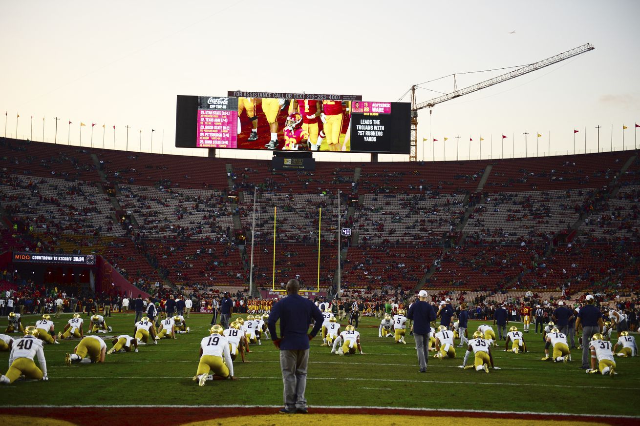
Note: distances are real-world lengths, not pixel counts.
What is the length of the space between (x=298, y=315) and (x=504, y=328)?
62.4 feet

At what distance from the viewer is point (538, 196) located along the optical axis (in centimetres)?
6109

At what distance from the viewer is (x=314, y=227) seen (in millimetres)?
61312

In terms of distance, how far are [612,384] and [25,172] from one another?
57.1 meters

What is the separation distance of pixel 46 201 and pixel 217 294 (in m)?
18.1

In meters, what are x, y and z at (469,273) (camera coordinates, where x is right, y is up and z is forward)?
(12.58, -5.09, 54.09)

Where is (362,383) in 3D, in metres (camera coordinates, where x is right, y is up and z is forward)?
(0.84, -3.37, 12.69)

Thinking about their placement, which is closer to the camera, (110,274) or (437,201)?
(110,274)

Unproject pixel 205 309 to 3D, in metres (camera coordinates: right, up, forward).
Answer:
(-8.59, -7.22, 48.28)

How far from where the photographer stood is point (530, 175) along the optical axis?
64.4m

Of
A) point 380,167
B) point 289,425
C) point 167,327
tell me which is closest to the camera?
point 289,425

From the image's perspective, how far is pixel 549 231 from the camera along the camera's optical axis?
56469 millimetres

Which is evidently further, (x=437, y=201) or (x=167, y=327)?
(x=437, y=201)

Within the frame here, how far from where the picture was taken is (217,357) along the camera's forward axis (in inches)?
477

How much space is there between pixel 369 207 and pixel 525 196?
591 inches

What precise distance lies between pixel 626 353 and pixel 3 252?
40669mm

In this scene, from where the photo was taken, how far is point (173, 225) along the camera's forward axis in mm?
59938

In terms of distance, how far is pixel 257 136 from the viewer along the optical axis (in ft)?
190

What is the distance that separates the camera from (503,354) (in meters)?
20.2

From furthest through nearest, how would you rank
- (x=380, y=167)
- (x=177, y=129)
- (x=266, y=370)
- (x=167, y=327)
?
(x=380, y=167), (x=177, y=129), (x=167, y=327), (x=266, y=370)

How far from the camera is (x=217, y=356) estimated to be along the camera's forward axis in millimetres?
12109

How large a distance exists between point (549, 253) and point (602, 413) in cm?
4692

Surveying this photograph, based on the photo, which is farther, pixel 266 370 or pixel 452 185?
pixel 452 185
